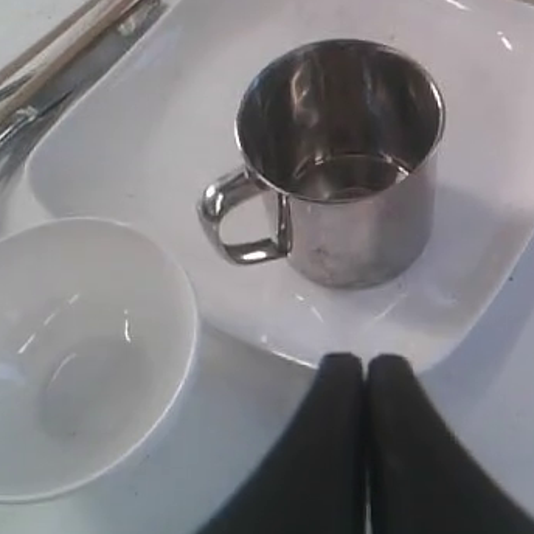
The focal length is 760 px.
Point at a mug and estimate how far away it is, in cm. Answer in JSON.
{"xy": [343, 117], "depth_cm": 35.1}
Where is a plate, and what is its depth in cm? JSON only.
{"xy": [132, 156], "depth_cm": 39.2}
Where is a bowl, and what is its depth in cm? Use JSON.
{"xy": [50, 357], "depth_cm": 31.4}
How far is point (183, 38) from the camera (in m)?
0.433
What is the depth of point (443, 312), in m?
0.333
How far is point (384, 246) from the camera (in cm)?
31.0
